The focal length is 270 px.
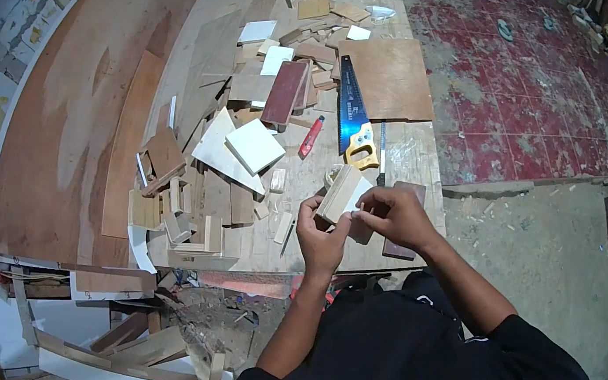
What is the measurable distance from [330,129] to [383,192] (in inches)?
19.82

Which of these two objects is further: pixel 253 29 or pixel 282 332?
pixel 253 29

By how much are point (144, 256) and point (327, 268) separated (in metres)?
0.785

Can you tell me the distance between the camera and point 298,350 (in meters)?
0.387

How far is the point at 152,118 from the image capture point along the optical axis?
3.393ft

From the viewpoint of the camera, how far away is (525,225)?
4.027 feet

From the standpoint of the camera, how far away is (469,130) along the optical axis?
1.330 metres

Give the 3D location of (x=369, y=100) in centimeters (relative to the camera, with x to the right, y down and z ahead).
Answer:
(20.3, -28.8, 81.6)

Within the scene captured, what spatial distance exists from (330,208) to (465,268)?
238 millimetres

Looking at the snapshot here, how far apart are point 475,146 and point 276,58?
3.872ft

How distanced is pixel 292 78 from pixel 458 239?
121.7 cm

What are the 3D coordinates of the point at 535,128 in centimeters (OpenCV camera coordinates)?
(147.0, -43.3, 124.3)

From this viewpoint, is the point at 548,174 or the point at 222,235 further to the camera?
the point at 548,174

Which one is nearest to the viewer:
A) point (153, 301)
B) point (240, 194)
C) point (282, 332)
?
point (282, 332)

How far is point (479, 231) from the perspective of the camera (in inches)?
51.44

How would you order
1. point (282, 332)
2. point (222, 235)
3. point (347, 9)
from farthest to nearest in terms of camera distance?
1. point (347, 9)
2. point (222, 235)
3. point (282, 332)

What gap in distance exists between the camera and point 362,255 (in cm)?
73.5

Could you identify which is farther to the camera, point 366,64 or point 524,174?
point 524,174

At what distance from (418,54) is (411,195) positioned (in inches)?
27.87

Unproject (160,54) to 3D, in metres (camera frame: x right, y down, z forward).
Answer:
(-1.012, -0.924, 1.499)

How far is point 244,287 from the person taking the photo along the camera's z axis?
2.833ft

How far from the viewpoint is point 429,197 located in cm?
73.3

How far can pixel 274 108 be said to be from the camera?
0.861m
